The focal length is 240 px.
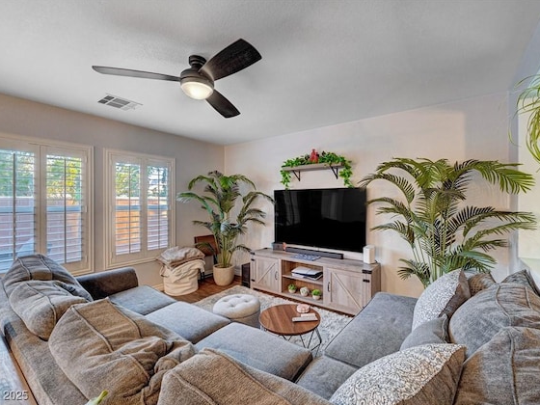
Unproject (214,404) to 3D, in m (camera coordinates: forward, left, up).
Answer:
(0.62, 0.14, -0.51)

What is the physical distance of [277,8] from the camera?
4.61ft

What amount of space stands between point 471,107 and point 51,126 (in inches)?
188

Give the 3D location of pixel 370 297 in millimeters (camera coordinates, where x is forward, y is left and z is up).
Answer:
(2779, -1184, -1106)

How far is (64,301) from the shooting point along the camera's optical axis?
3.97 feet

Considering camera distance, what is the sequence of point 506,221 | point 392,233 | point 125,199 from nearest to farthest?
point 506,221 < point 392,233 < point 125,199

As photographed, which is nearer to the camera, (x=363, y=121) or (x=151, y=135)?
(x=363, y=121)

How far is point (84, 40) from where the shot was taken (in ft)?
5.73

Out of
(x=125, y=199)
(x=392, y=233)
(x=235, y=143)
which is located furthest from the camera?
(x=235, y=143)

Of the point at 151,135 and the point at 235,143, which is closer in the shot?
the point at 151,135

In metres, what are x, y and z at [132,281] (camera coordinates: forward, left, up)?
(2.74, 1.49, -0.85)

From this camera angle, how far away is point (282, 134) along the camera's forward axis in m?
4.04

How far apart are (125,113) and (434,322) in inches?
147

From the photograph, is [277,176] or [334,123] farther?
[277,176]

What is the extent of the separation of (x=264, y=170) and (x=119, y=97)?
2.29 m

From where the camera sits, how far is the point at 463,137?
2.60m

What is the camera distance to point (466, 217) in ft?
7.69

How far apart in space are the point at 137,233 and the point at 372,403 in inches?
147

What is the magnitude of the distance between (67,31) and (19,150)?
6.07 feet

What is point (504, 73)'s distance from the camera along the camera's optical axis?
2008 mm

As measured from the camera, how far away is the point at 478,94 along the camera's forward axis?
2432 millimetres

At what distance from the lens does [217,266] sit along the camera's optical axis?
4.19 meters

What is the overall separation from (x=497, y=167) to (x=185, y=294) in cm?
401
